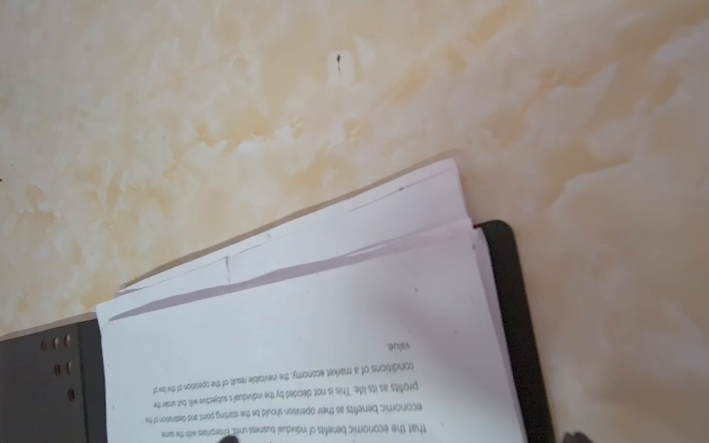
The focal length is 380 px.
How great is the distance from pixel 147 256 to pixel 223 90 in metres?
0.096

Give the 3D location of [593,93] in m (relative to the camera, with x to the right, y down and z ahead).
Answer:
(0.073, -0.037, 0.111)

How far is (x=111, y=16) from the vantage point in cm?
26.4

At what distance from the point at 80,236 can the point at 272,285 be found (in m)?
0.169

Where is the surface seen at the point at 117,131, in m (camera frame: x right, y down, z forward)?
(-0.139, -0.050, 0.252)

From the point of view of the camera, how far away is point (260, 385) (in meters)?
0.167

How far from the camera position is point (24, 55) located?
32.9 centimetres

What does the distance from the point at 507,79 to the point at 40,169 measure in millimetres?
323

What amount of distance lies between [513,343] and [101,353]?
0.229m

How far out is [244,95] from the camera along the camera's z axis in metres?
0.194

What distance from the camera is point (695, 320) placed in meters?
0.092

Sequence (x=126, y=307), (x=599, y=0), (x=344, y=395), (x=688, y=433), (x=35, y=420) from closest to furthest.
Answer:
1. (x=688, y=433)
2. (x=599, y=0)
3. (x=344, y=395)
4. (x=126, y=307)
5. (x=35, y=420)

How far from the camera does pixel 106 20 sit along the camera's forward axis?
0.267 metres

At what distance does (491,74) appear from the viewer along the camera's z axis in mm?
129

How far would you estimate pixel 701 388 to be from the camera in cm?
9.0

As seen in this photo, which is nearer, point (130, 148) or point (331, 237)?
point (331, 237)

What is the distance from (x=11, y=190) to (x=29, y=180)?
0.030 meters

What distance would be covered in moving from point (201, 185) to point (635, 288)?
0.631ft

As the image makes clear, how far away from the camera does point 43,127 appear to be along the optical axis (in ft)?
1.000

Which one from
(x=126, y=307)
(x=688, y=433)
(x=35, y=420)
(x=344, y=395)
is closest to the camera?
(x=688, y=433)

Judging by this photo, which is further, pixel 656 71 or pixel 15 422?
pixel 15 422

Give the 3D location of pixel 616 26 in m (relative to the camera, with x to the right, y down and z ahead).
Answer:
(0.079, -0.055, 0.109)

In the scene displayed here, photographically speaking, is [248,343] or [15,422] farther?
[15,422]
